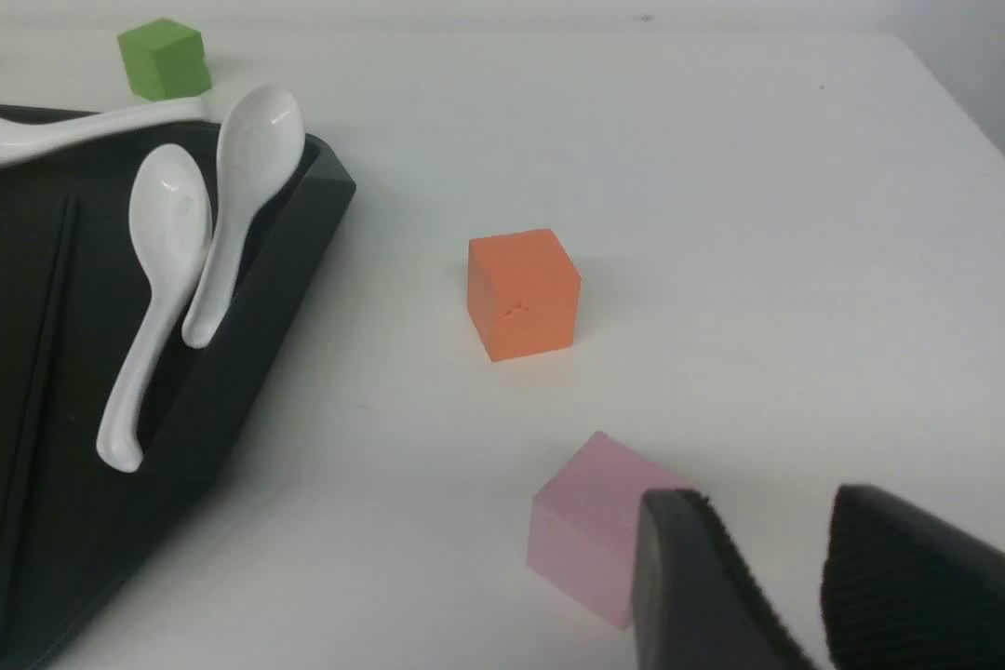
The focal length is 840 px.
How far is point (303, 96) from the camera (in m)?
0.479
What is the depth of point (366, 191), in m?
0.406
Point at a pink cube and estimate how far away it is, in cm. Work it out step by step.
Location: (581, 555)
Edge pixels: (564, 591), (641, 457)
Apparent size = sqrt((641 - 564)^2 + (591 - 457)^2) = 155 px
Physical size: about 4.5 cm
Distance from the camera = focal length * physical size / apparent size = 840 * 4.5 / 155 = 24.4 cm
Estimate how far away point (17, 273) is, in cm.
36.5
